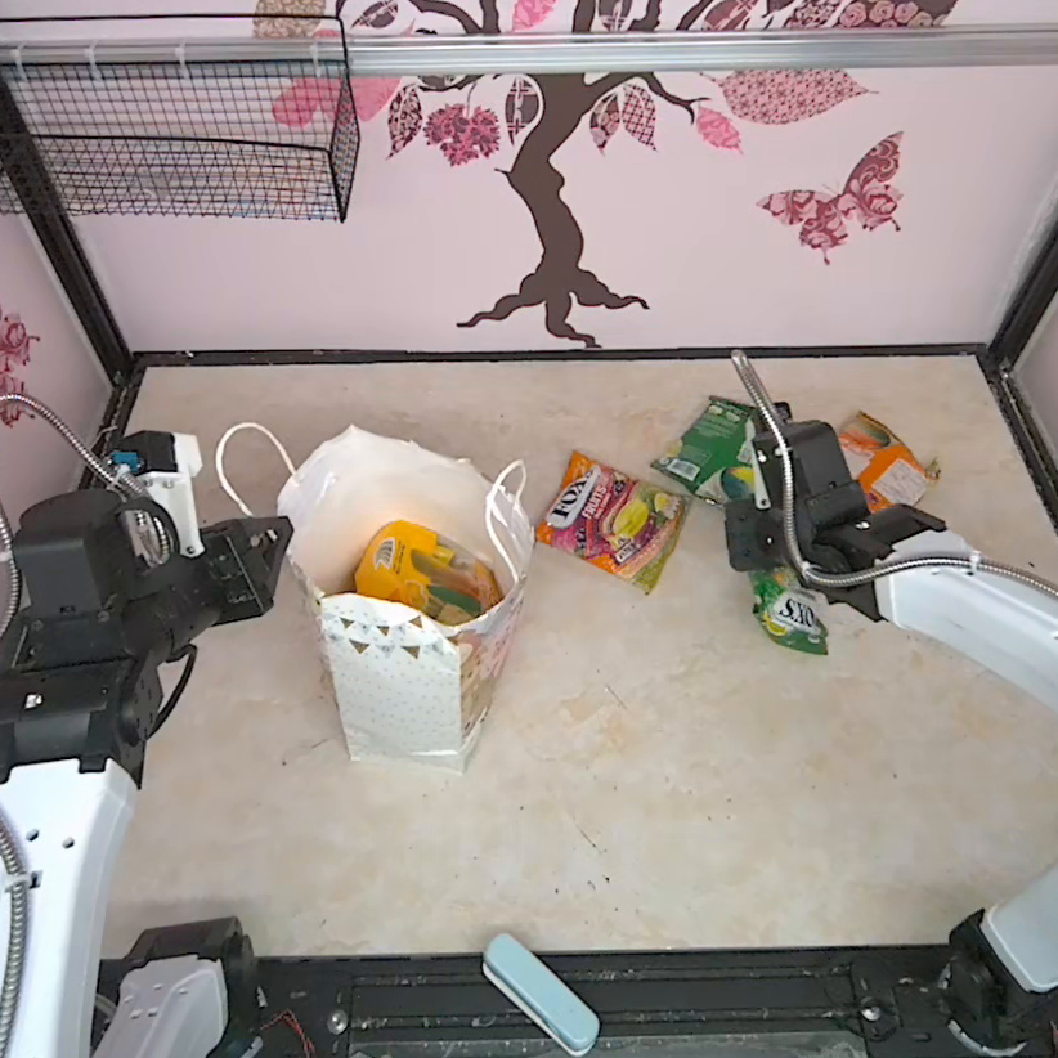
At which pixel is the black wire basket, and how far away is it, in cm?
(261, 108), 95.6 cm
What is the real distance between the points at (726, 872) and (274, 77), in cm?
87.2
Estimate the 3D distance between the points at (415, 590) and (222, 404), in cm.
46.5
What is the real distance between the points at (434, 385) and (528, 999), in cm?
71.2
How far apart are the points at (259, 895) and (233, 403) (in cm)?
59.7
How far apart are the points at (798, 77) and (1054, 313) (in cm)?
48.5
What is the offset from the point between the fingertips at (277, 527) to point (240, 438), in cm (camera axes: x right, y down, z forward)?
-1.4, -7.1, -5.2
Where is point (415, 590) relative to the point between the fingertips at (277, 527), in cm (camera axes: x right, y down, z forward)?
9.6, 6.9, 12.0
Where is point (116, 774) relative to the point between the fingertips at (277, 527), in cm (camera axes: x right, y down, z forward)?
-1.8, 10.8, -25.2
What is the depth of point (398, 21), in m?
0.935
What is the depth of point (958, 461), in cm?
111.2
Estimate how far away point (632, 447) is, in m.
1.135
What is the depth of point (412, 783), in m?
0.883
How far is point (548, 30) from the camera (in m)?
0.942
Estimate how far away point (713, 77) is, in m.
0.995
